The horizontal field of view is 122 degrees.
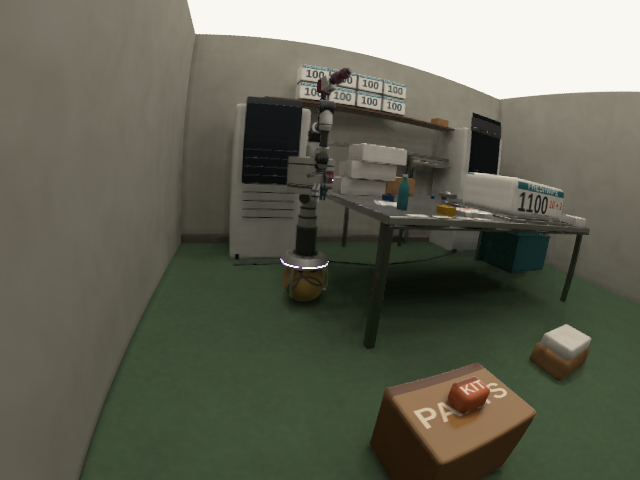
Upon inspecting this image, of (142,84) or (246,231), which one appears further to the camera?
(246,231)

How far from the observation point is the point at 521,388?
52.19 inches

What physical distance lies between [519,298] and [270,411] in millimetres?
2710

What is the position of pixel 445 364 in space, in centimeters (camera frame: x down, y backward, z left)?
(75.8, -161.7, -76.4)

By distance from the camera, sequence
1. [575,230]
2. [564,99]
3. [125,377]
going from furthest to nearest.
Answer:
[564,99] > [575,230] > [125,377]

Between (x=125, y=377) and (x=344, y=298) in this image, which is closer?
(x=125, y=377)

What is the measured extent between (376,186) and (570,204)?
11.609 ft

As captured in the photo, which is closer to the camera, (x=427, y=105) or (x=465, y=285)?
(x=465, y=285)

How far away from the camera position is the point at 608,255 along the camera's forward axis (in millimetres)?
2853

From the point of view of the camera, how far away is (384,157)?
7.672 feet

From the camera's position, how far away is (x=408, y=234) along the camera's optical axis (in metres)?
4.815

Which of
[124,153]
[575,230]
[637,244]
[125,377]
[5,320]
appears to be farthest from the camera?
[637,244]

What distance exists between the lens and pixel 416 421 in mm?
800

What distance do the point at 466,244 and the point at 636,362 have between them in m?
3.203

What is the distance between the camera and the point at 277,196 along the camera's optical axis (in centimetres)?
320.5

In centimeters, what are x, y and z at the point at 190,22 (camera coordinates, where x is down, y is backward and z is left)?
(-255.1, -265.7, 151.9)

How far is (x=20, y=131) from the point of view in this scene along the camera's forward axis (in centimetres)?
51.8

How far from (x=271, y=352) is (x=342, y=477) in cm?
90.4

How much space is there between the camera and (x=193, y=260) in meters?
3.089

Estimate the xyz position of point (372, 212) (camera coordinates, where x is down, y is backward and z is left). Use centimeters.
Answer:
(-15.5, -167.6, -29.6)

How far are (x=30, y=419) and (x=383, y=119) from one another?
4.746m

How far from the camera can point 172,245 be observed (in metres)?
3.122

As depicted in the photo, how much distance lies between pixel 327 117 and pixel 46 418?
78.28 inches
